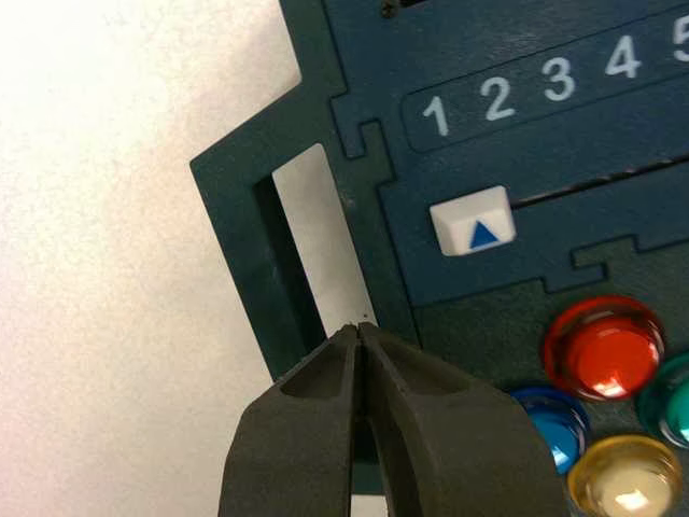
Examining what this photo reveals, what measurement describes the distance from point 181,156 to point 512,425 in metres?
0.187

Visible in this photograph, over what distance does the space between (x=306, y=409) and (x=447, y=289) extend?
68 mm

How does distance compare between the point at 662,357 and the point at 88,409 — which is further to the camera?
the point at 88,409

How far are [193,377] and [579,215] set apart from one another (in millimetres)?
203

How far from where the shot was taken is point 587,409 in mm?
147

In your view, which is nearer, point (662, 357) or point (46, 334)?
point (662, 357)

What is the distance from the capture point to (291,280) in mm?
150

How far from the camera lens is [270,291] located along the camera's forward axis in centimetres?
14.8

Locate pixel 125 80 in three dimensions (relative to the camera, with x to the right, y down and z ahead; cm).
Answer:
(-9.8, -8.0, 20.5)

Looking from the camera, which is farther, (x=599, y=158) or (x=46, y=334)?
(x=46, y=334)

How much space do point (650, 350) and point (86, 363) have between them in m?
0.257

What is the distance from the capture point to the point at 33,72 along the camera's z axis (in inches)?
8.09

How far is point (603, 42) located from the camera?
0.116 m

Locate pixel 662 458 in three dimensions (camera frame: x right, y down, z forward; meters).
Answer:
(0.098, 0.062, 0.146)

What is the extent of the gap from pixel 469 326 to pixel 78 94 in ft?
0.647

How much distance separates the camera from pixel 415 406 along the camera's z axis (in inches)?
3.30

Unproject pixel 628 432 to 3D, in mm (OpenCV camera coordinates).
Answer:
(89, 55, 149)

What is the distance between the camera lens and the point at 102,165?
0.216 m

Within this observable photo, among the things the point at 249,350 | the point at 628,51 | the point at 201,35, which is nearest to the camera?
the point at 628,51

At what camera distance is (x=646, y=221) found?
0.424 ft

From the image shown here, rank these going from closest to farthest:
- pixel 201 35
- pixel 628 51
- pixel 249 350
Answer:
pixel 628 51 → pixel 201 35 → pixel 249 350

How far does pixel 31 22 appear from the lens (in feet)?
0.655

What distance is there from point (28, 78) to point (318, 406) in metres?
0.215
